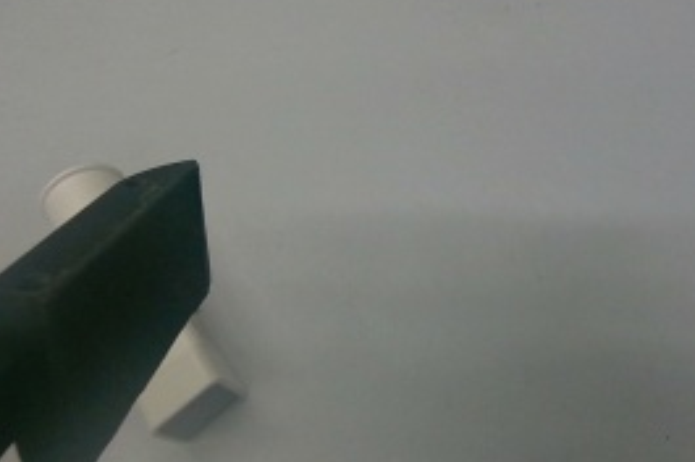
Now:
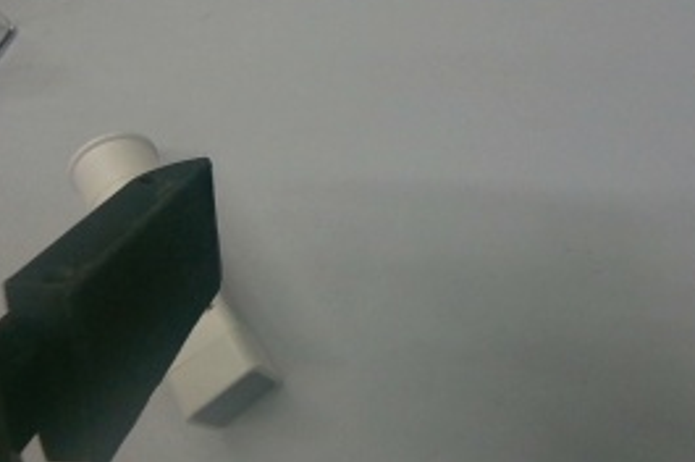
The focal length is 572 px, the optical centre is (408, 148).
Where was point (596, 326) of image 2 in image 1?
[539, 329]
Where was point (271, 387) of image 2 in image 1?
[235, 399]
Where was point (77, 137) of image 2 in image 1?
[49, 169]
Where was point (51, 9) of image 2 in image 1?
[24, 47]
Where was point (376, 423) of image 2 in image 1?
[334, 429]
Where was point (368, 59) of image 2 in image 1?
[328, 86]
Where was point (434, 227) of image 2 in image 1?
[389, 242]
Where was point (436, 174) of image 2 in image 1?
[391, 192]
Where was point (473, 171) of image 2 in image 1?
[425, 189]
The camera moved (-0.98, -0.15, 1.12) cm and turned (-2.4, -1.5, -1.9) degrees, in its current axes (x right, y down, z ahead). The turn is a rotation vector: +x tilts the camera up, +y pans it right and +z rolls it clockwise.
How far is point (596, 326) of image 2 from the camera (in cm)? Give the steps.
Match in image 1: (539, 329)
Lens distortion: small
With the camera's turn undone = (539, 329) rotated by (2.4, 1.5, 1.9) degrees = (547, 308)
Parallax in x = 547 - 596 = -49 px
Pixels from centre = 547 - 408 = 139 px
Depth = (focal length * move right - pixels from centre * move ahead) / parallax = (572 * (-0.98) - 139 * 1.12) / (-49) = (-560.56 - 155.68) / (-49) = -716.24 / (-49) = 14.6 cm
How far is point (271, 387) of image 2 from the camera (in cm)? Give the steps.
Match in image 1: (235, 399)
Lens distortion: small
With the camera's turn undone = (235, 399) rotated by (2.4, 1.5, 1.9) degrees = (246, 364)
Parallax in x = 246 - 271 = -25 px
Pixels from centre = 246 - 408 = -162 px
Depth = (focal length * move right - pixels from centre * move ahead) / parallax = (572 * (-0.98) - (-162) * 1.12) / (-25) = (-560.56 - (-181.44)) / (-25) = -379.12 / (-25) = 15.2 cm
